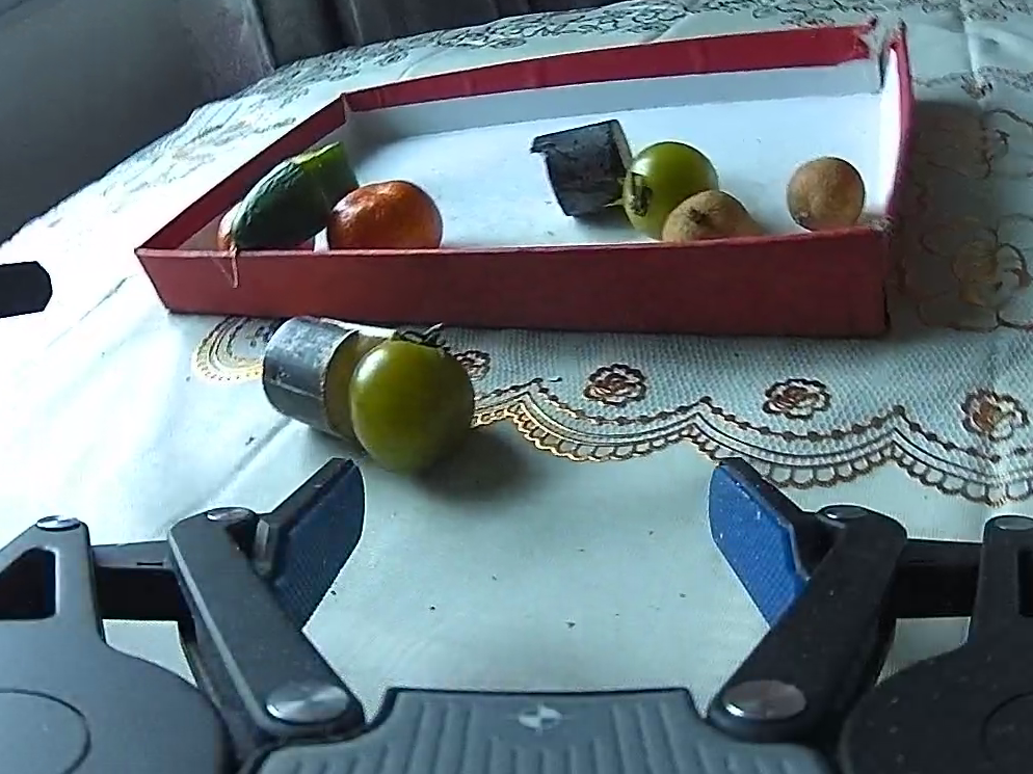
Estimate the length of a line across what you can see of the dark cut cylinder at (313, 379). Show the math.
True span ~ 3.1 cm
Opposite edges: (302, 422), (330, 321)
Span in pixels = sqrt((330 - 302)**2 + (422 - 321)**2) = 105 px
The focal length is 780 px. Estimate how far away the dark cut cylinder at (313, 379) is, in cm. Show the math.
Depth = focal length * true span / span in pixels = 780 * 3.1 / 105 = 23.0 cm
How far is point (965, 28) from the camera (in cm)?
40.4
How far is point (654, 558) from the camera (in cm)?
16.4
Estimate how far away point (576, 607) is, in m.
0.158
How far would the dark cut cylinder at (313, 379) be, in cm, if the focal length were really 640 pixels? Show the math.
Depth = focal length * true span / span in pixels = 640 * 3.1 / 105 = 18.9 cm
